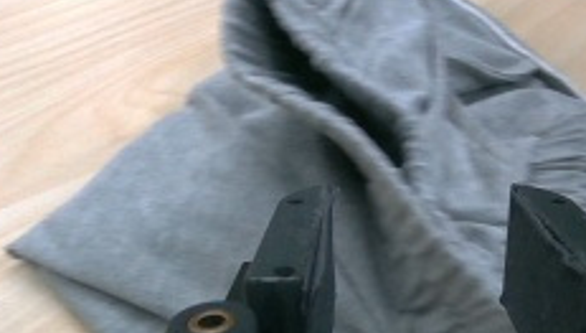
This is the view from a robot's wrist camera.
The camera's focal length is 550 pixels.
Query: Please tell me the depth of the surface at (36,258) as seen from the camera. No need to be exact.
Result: 19 cm
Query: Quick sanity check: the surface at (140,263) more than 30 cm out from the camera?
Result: No
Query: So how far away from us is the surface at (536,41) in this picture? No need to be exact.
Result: 34 cm
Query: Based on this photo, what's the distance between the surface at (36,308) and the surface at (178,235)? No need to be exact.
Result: 5 cm
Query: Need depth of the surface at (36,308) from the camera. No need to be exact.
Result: 18 cm
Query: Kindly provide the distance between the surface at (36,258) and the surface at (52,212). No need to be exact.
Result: 3 cm
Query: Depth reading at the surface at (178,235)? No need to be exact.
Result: 19 cm
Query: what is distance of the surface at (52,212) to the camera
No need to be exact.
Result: 21 cm
